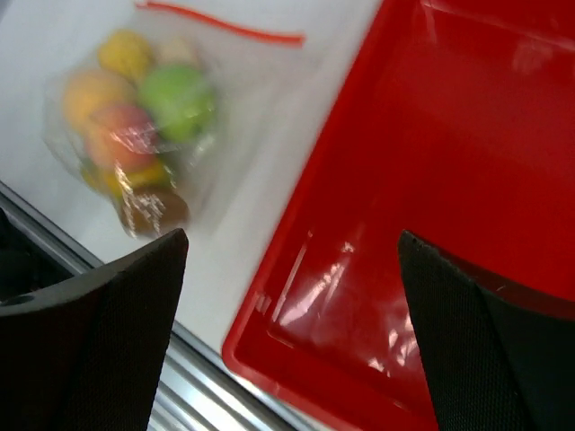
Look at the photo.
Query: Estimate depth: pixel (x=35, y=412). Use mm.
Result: About 68mm from the camera.
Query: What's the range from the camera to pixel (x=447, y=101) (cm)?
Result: Its depth is about 36.8cm.
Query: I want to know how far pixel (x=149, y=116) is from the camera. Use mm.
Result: Looks like 366mm.
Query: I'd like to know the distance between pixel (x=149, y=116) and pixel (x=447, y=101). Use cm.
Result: Around 31.4cm, point to point.
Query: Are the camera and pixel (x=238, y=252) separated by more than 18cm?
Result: Yes
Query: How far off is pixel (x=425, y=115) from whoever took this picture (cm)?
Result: Approximately 37.1cm.
